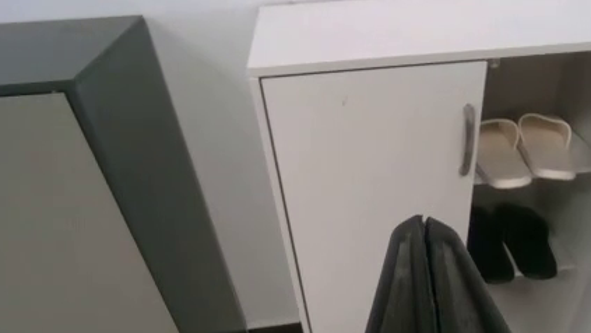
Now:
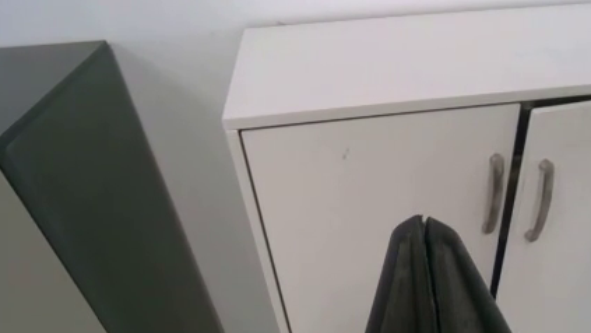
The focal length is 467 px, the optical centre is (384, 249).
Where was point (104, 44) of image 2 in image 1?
[141, 18]
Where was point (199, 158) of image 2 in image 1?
[217, 124]
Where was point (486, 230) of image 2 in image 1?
[463, 172]
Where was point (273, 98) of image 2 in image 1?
[287, 54]
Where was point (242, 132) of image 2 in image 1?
[262, 79]
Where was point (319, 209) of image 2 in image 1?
[323, 149]
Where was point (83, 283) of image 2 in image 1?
[127, 211]
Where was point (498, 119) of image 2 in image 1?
[470, 74]
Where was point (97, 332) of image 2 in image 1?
[135, 257]
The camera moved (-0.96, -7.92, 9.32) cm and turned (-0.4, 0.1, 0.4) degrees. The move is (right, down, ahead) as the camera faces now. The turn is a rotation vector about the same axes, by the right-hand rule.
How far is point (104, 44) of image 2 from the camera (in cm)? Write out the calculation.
In image 1: (141, 18)
Lens distortion: small
With the camera's turn undone = (141, 18) rotated by (0.4, -0.1, -0.4) degrees = (137, 15)
Disparity in x = 137 − 104 = 33 px
Pixels from centre = 137 − 384 = -247 px
Depth = (focal length × move right − pixels from centre × move ahead) ÷ disparity = (467 × (-0.96) − (-247) × 9.32) ÷ 33 = (-448.32 − (-2302.04)) ÷ 33 = 1853.72 ÷ 33 = 56.2 cm
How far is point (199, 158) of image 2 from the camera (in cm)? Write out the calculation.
In image 1: (217, 124)
Lens distortion: small
With the camera's turn undone = (217, 124) rotated by (0.4, -0.1, -0.4) degrees = (215, 122)
Disparity in y = 122 − 158 = -36 px
Pixels from centre = 122 − 249 = -127 px
Depth = (focal length × move down − pixels from centre × move ahead) ÷ disparity = (467 × (-7.92) − (-127) × 9.32) ÷ (-36) = (-3698.64 − (-1183.64)) ÷ (-36) = -2515 ÷ (-36) = 69.9 cm
